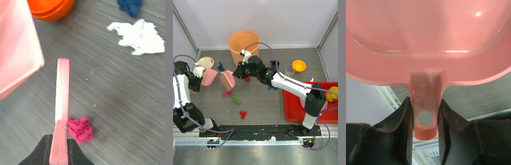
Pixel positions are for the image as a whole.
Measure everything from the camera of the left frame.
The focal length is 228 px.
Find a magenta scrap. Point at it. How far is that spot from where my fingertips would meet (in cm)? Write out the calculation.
Where the fingertips would meet: at (59, 141), depth ≈ 14.9 cm
Magenta scrap: at (81, 130), depth ≈ 38.9 cm
Forward = object depth - fingertip depth = 38.9 - 14.9 = 24.0 cm
Right of the fingertips ≈ 3.3 cm
Down from the fingertips ≈ 0.9 cm
Straight-line distance = sqrt(forward^2 + right^2 + down^2) = sqrt(24.0^2 + 3.3^2 + 0.9^2) = 24.2 cm
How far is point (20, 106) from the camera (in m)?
0.49
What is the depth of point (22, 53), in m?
0.31
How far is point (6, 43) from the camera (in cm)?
34.1
